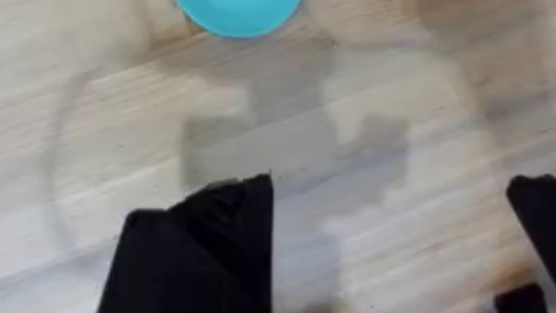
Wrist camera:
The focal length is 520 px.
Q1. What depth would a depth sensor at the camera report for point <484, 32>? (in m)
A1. The camera is 0.467 m from point <484, 32>.

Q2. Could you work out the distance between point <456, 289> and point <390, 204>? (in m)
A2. I get 0.106 m.

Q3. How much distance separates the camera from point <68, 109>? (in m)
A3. That's 0.430 m.

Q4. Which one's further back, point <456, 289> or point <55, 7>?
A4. Point <456, 289> is farther.

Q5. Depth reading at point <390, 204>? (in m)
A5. Estimated at 0.475 m.

